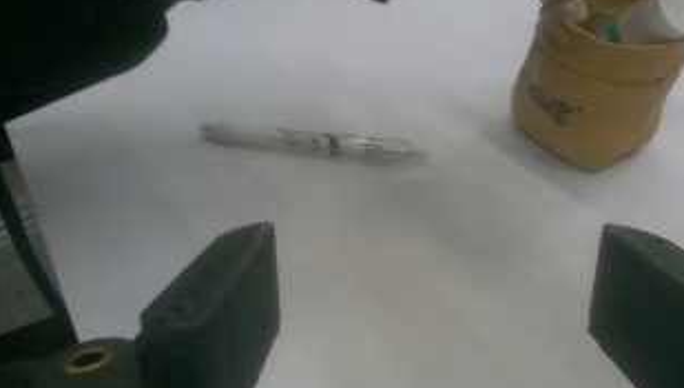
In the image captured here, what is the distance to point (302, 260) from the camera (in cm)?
23.9

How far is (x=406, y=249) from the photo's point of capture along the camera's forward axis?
23.8 centimetres

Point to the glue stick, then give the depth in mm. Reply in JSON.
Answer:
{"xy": [658, 12], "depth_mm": 208}

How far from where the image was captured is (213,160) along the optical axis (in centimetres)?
30.4

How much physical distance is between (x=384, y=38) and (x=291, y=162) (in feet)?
0.553

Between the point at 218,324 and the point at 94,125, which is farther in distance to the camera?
the point at 94,125

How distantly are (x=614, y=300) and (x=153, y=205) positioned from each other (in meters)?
0.249

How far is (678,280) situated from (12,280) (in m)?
1.437

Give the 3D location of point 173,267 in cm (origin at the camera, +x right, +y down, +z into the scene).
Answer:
(-8.2, 3.6, 24.5)

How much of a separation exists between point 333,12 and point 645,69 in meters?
0.297

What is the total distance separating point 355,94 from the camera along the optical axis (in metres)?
0.347

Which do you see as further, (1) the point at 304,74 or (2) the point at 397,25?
(2) the point at 397,25

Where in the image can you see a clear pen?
[311,143]

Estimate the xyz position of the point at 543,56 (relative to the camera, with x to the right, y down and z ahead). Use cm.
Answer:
(11.0, -7.5, 25.7)

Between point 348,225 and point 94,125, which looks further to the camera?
point 94,125

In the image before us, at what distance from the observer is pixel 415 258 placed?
0.233 metres

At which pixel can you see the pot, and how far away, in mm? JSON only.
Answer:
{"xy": [592, 87], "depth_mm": 236}

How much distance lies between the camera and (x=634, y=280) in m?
0.081

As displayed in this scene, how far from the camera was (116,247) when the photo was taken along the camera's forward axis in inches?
10.20

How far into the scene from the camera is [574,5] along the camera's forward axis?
0.779ft
